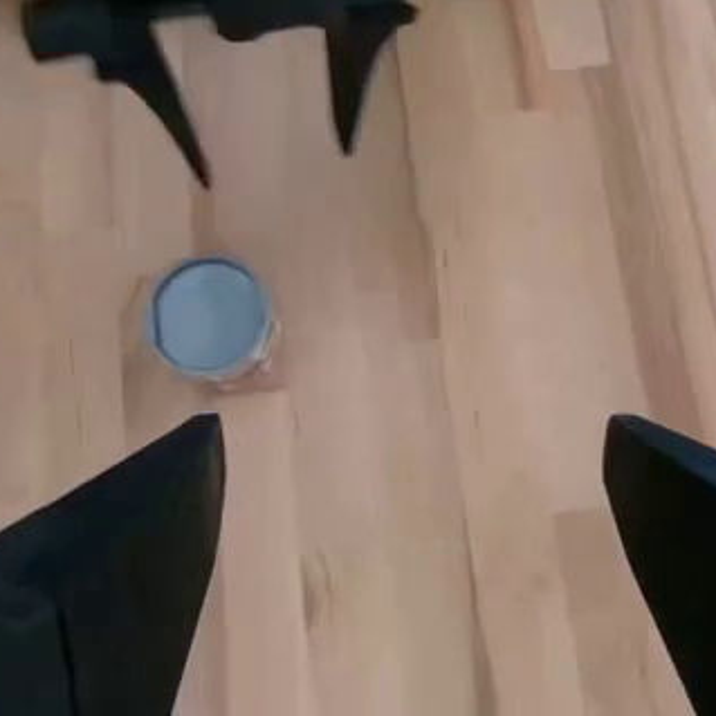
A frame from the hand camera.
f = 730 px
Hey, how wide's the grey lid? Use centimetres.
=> About 6.0 centimetres.
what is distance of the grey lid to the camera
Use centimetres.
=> About 37.2 centimetres.
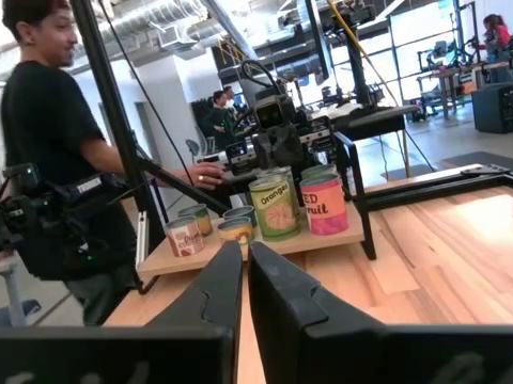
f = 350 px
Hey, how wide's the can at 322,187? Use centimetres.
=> About 5.8 centimetres.
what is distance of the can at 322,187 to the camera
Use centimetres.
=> About 53.4 centimetres.
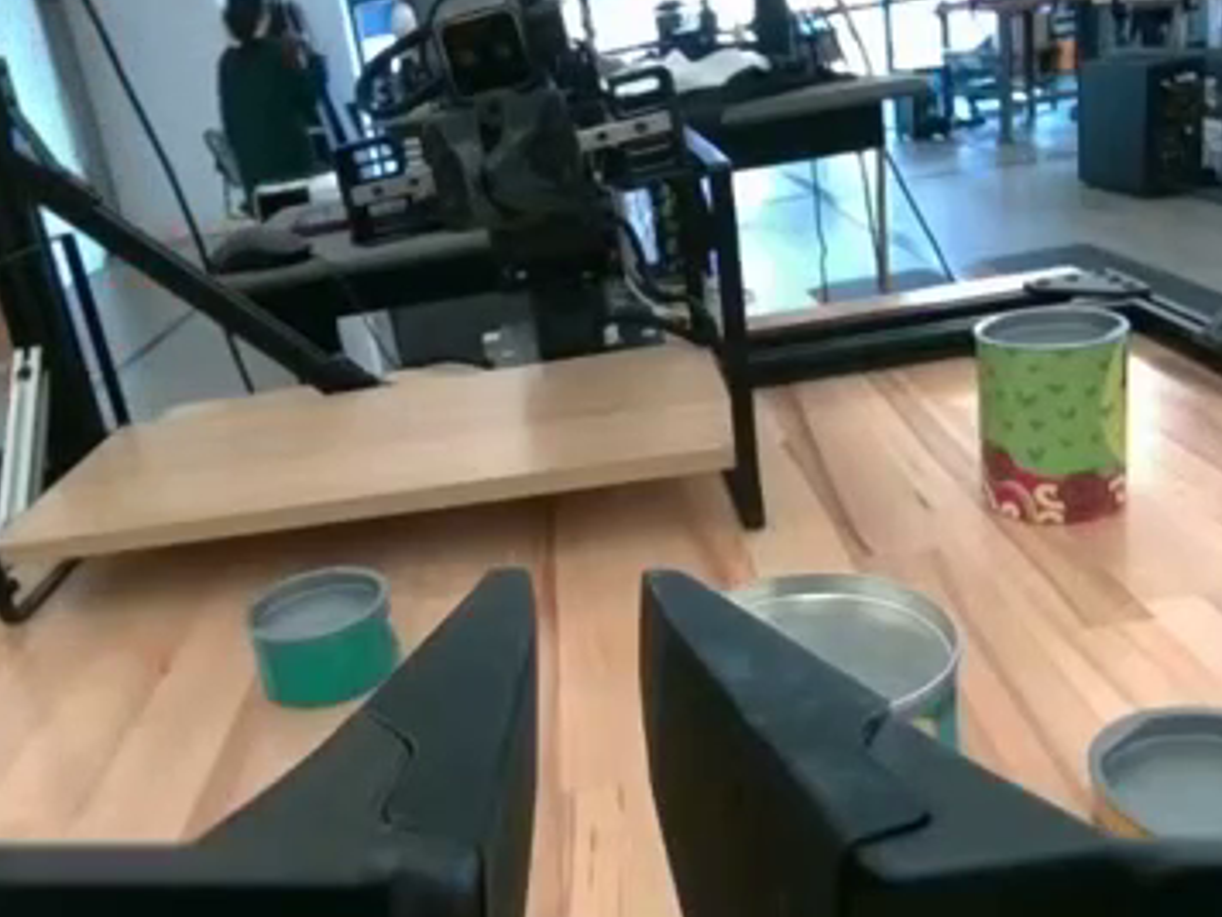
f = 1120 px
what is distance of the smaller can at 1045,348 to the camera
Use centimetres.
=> About 49.0 centimetres.
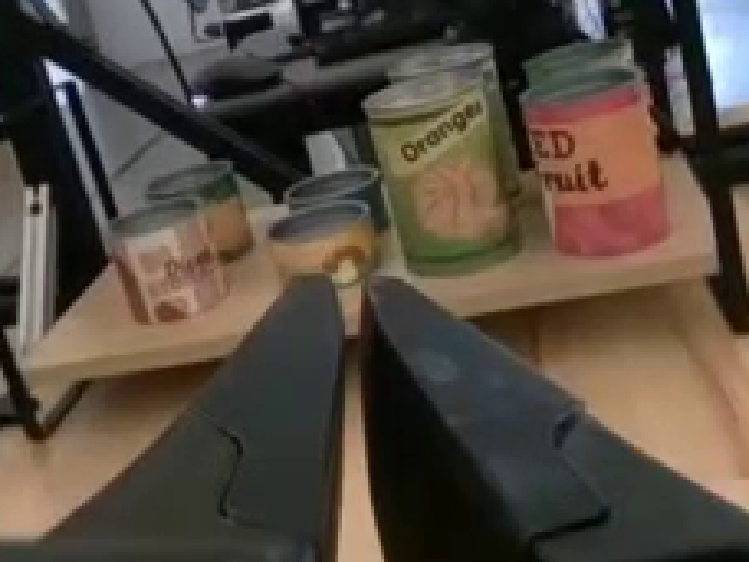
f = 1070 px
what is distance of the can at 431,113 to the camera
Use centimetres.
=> About 56.4 centimetres.
